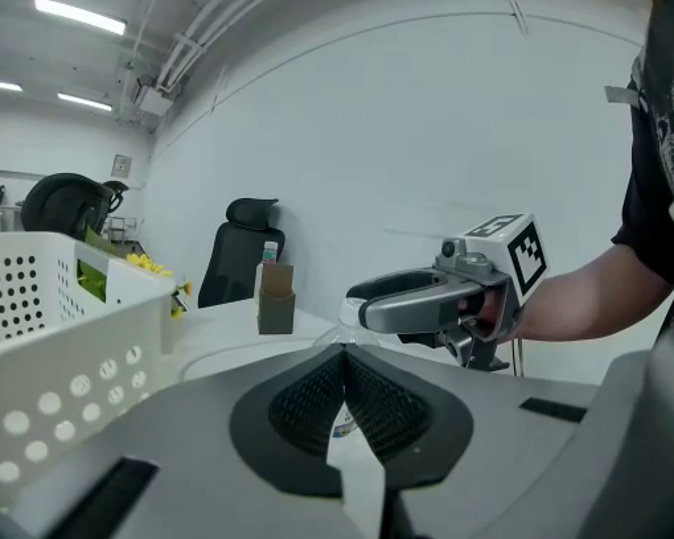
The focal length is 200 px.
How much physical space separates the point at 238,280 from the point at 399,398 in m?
1.044

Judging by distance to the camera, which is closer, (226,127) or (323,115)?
(323,115)

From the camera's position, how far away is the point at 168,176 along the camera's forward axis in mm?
2295

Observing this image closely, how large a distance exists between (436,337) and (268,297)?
0.380m

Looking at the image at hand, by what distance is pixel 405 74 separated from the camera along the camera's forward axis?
1.945 ft

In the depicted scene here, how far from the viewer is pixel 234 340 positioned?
1.387 ft

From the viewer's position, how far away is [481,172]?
0.524 m

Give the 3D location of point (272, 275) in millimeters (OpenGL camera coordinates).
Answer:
(-169, -17, -518)

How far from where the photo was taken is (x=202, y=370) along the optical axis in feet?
0.995

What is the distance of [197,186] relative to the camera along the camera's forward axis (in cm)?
161.8

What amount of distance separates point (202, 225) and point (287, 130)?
3.798ft

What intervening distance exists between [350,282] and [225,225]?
78.8 cm

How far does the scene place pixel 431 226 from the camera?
2.088 ft

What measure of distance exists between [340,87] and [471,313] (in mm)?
1121

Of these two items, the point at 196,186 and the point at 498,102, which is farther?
the point at 196,186

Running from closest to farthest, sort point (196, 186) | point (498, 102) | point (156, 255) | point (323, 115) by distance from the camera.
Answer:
1. point (498, 102)
2. point (323, 115)
3. point (196, 186)
4. point (156, 255)

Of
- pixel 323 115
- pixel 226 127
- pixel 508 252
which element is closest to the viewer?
pixel 508 252

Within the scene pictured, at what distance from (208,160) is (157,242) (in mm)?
2145

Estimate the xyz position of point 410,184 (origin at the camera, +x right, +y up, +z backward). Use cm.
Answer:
(26.8, 30.7, -65.7)

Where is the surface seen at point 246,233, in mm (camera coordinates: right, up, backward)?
(-471, 182, -975)

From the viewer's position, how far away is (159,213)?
2.569 m

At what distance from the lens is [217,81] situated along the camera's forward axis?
1502 mm
